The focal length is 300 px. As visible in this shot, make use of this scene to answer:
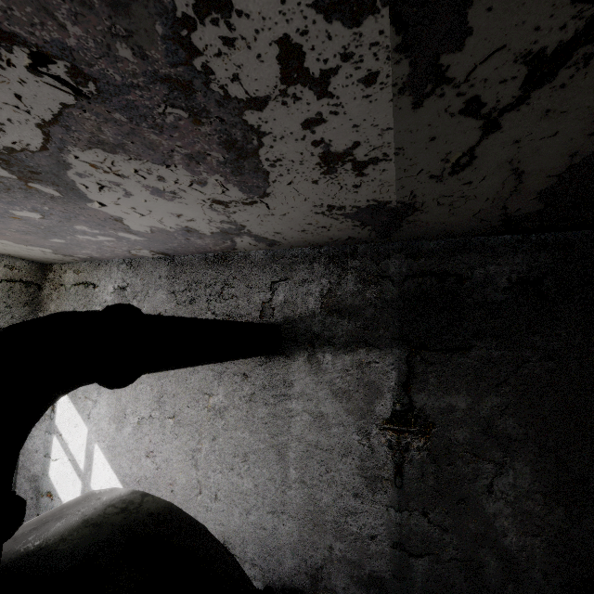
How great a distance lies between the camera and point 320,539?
4895 millimetres

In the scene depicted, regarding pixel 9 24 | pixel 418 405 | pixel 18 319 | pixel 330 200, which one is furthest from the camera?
pixel 18 319

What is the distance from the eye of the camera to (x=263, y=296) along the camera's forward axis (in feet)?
18.9

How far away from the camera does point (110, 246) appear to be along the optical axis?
602 centimetres

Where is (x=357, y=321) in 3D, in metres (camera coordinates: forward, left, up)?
(5.12, -1.05, -0.42)

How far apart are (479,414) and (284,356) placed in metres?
3.18

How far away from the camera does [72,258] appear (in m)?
7.28

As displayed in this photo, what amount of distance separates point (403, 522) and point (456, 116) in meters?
5.33

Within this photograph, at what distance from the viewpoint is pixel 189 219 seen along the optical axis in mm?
4352

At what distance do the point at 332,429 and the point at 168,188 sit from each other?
14.4ft

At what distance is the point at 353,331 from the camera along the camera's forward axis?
16.8ft

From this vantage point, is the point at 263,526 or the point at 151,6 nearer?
the point at 151,6

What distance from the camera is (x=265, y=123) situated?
7.46ft

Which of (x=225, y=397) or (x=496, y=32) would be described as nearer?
(x=496, y=32)

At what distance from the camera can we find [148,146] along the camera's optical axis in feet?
8.56

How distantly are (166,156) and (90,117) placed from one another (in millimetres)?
613

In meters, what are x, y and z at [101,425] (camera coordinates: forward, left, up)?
(6.71, 4.41, -2.90)

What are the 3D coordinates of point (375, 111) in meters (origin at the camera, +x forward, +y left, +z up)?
(2.11, -0.56, 1.32)

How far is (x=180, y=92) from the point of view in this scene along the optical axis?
6.55 ft

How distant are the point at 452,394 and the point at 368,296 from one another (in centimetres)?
197

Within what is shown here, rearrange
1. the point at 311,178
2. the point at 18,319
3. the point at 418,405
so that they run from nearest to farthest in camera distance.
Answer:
the point at 311,178 → the point at 418,405 → the point at 18,319

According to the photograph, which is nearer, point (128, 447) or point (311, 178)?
point (311, 178)

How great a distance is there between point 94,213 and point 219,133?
2.96 metres
